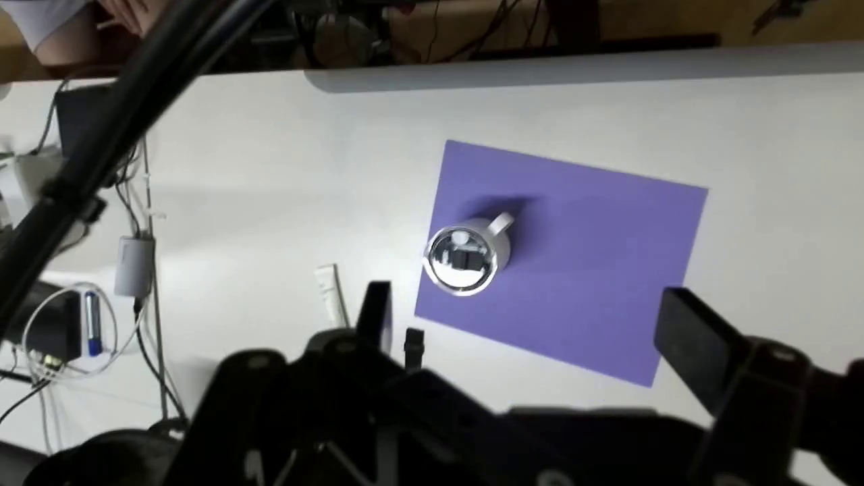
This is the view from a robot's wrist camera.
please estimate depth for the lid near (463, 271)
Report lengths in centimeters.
58.6
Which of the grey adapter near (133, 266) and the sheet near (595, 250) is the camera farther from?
grey adapter
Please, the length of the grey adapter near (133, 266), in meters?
0.102
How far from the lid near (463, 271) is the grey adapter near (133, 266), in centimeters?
60.7
